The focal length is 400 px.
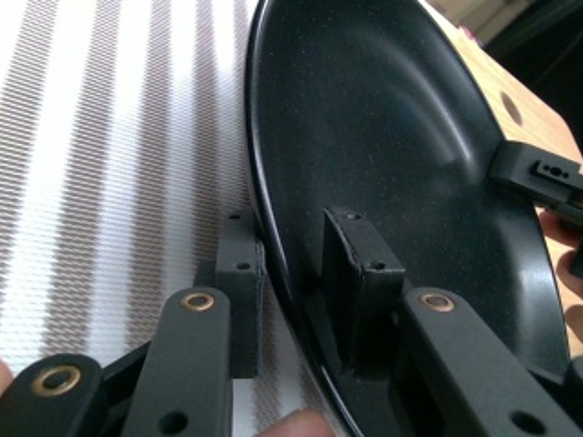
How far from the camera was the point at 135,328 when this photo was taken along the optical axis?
11.8 cm

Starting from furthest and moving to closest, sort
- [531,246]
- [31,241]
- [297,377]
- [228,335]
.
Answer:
[531,246]
[297,377]
[31,241]
[228,335]

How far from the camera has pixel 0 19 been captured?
12.2 centimetres

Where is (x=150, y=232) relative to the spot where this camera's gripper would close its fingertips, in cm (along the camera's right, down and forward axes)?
(-4.9, -0.2, 1.9)

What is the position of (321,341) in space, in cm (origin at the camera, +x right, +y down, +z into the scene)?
(0.7, 2.9, 9.4)

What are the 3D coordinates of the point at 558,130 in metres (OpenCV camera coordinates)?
(0.411, -0.137, 0.647)

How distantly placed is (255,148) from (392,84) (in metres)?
0.15

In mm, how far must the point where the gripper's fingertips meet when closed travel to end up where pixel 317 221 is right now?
30

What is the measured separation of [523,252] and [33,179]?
23.3 cm

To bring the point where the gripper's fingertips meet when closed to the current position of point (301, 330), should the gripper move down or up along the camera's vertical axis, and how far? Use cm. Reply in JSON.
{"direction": "down", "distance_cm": 1.7}

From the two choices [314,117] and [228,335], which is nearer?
[228,335]

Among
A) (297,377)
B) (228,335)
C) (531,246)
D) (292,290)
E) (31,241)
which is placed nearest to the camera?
(228,335)

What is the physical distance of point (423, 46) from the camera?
21.7cm

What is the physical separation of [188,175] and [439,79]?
15.5cm

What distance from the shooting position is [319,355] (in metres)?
0.09

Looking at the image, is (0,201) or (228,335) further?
(0,201)

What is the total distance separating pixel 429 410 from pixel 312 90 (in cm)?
13.5

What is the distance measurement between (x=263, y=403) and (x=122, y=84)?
12.9cm

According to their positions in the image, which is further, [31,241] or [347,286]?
[31,241]

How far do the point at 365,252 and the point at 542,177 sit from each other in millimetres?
182

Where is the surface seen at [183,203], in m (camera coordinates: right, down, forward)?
(-0.041, -0.006, 0.145)

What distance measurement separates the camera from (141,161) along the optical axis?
0.14 m

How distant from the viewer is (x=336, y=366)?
0.10 m

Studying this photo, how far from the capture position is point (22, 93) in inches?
4.66

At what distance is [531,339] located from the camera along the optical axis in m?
0.20

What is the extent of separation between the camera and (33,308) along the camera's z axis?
102 millimetres

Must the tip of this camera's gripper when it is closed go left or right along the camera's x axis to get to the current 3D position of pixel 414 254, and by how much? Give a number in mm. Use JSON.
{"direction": "right", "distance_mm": 56}
